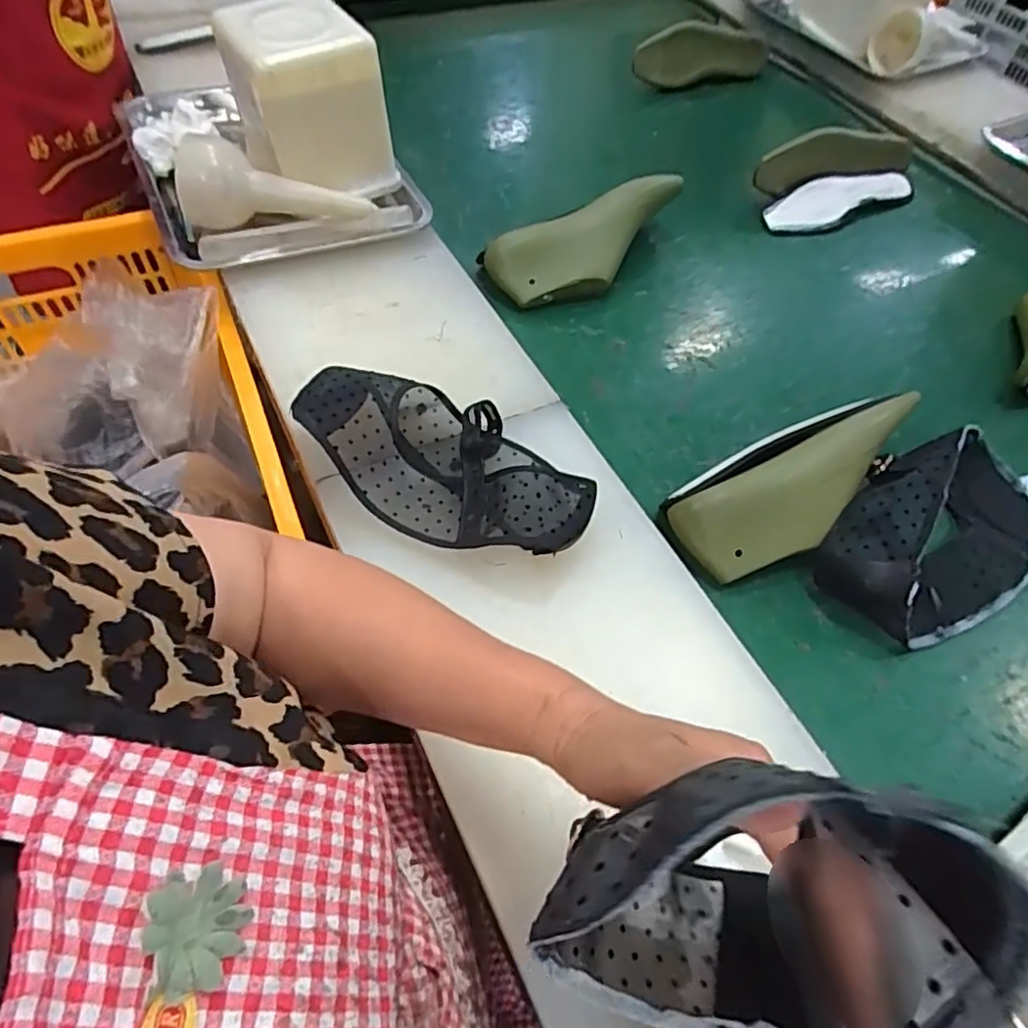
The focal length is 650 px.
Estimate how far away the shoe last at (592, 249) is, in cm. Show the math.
Edge pixels: (481, 267), (683, 181)
True size ≈ 26.7 cm
Size in pixels = √((683 − 481)² + (267 − 181)²) = 220 px
Distance from the camera = focal length × true size ÷ size in pixels = 650 × 26.7 ÷ 220 = 78.9 cm
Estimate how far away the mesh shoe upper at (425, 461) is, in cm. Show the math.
Edge pixels: (292, 415), (597, 497)
True size ≈ 26.1 cm
Size in pixels = √((597 − 292)² + (497 − 415)²) = 316 px
Distance from the camera = focal length × true size ÷ size in pixels = 650 × 26.1 ÷ 316 = 53.7 cm
